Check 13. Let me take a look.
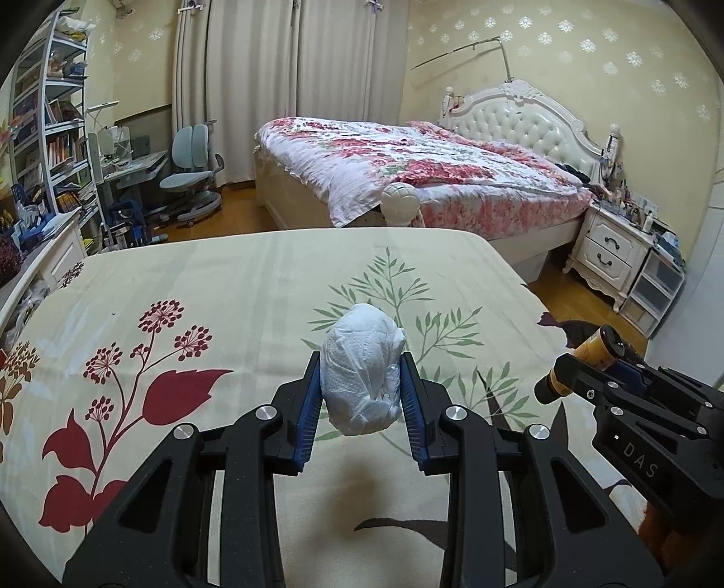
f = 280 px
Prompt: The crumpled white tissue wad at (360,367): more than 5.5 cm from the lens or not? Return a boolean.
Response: True

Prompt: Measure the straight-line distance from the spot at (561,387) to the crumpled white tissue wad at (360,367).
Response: I'd say 13.7 cm.

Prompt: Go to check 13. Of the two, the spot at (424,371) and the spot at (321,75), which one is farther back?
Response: The spot at (321,75) is more distant.

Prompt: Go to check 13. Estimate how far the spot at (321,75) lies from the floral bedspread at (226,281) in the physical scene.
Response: About 288.4 cm, straight-line.

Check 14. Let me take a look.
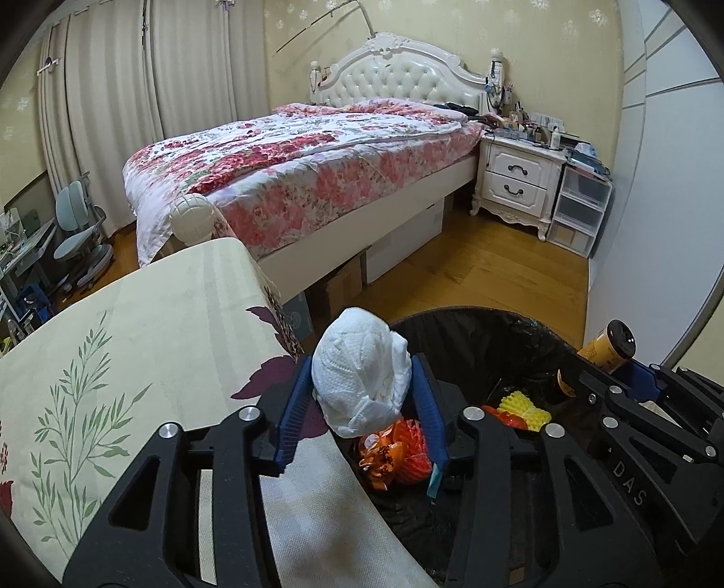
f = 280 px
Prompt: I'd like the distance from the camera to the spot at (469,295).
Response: Around 113.6 cm.

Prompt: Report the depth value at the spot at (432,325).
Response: The spot at (432,325) sits about 29.1 cm away.

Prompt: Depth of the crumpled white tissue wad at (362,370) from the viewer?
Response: Approximately 9.9 cm.

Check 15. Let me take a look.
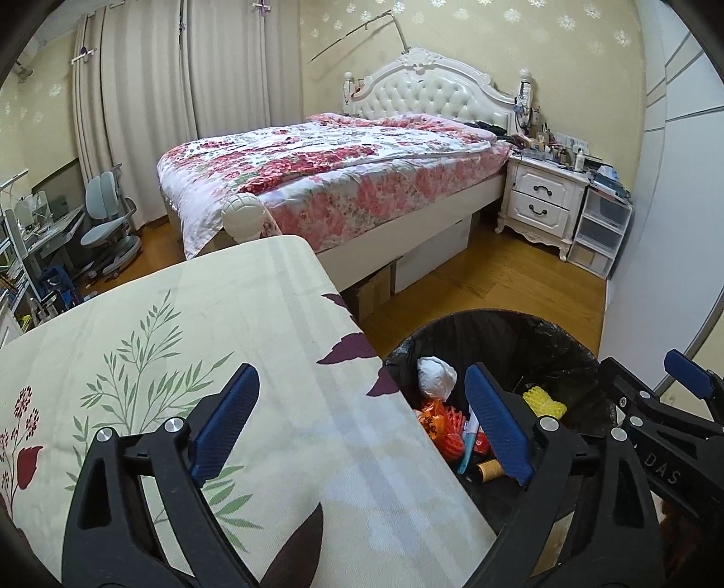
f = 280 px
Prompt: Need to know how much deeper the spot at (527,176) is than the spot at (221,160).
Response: Close to 45.5 cm.

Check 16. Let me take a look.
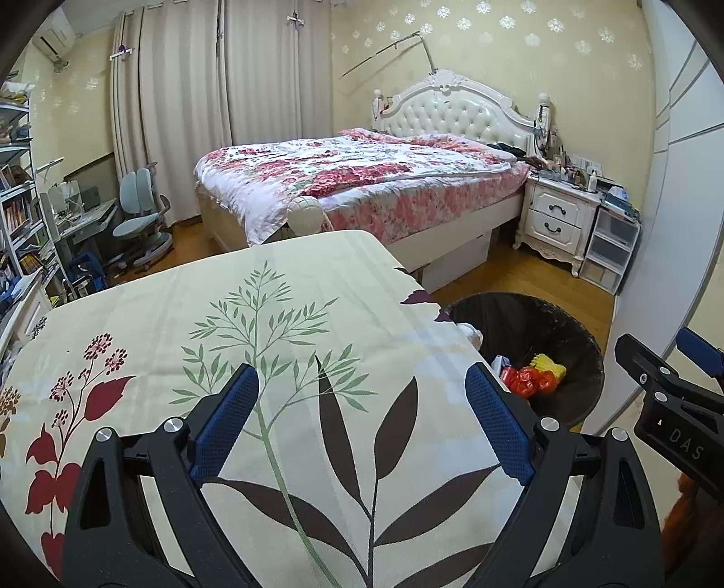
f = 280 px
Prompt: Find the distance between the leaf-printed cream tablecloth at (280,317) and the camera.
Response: Approximately 29.2 cm.

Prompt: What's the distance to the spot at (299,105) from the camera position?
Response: Maybe 256.5 cm.

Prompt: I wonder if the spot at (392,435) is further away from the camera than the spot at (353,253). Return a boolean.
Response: False

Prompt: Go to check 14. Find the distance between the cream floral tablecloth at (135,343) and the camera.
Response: Looks like 17.6 cm.

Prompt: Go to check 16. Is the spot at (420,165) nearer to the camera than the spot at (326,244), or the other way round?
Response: The closer one is the spot at (326,244).

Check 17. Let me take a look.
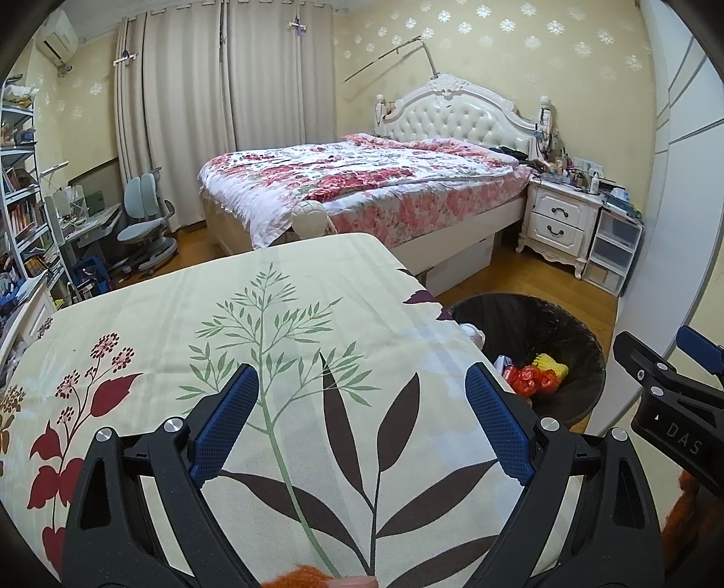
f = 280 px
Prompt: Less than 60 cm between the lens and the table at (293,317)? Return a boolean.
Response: True

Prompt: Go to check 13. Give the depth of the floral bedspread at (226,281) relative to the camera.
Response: 29.0 cm from the camera.

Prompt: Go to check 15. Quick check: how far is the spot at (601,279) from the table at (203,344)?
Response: approx 196.4 cm

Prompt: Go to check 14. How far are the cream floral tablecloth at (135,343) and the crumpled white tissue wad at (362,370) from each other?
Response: Just about 20.8 cm.

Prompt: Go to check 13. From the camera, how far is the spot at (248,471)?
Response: It's roughly 5.0 cm from the lens.

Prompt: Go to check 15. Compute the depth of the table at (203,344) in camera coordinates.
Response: Close to 20.7 cm.

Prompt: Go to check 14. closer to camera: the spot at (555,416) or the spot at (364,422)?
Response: I'd say the spot at (364,422).

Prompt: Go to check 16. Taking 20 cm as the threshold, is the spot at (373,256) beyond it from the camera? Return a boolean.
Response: True

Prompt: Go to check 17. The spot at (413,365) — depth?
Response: It's roughly 24.1 cm from the lens.

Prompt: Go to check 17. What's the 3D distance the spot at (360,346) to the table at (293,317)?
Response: Approximately 8.6 cm.

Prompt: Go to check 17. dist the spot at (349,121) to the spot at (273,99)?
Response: Just about 104.1 cm.

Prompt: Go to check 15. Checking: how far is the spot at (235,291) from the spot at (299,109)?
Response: About 326.7 cm apart.

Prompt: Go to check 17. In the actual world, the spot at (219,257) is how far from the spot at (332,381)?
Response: Just about 204.0 cm.

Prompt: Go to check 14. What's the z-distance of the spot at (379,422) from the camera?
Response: That's 9.7 cm.

